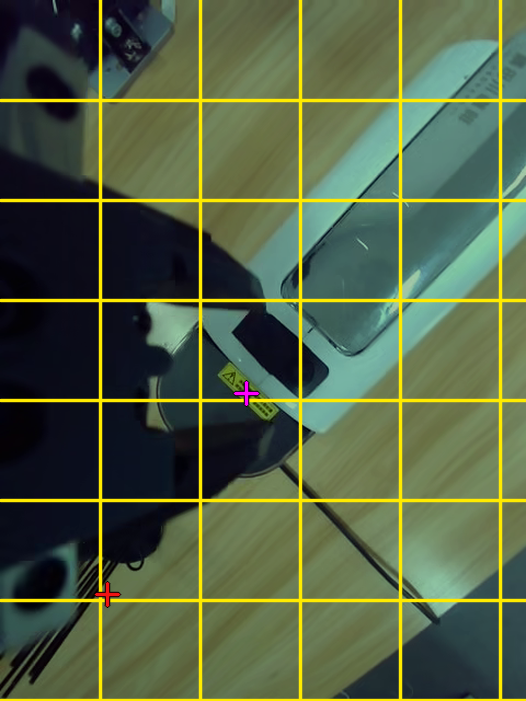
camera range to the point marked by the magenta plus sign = 8in.
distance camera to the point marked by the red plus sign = 17in.
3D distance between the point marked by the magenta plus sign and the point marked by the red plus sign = 16in.
